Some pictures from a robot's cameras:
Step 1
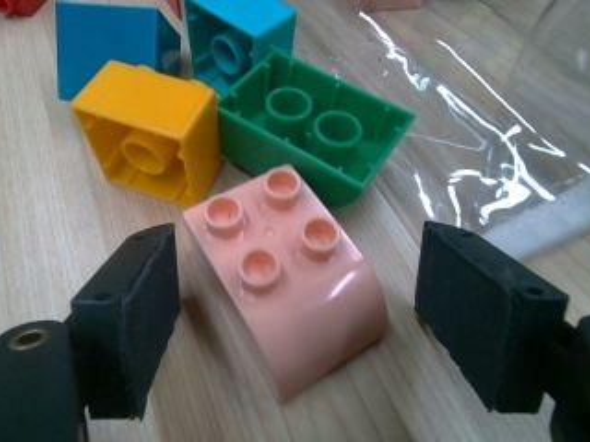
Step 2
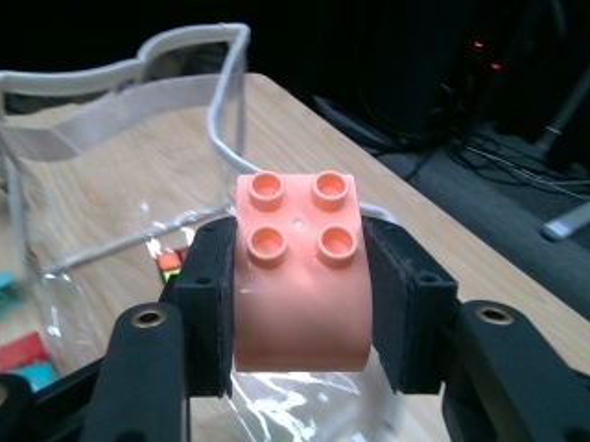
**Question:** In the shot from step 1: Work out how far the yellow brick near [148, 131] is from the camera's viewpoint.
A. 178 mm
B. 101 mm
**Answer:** B

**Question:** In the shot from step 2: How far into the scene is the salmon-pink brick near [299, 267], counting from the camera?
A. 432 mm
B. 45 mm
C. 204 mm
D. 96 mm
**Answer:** D

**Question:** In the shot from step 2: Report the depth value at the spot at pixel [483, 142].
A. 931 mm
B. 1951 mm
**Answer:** B

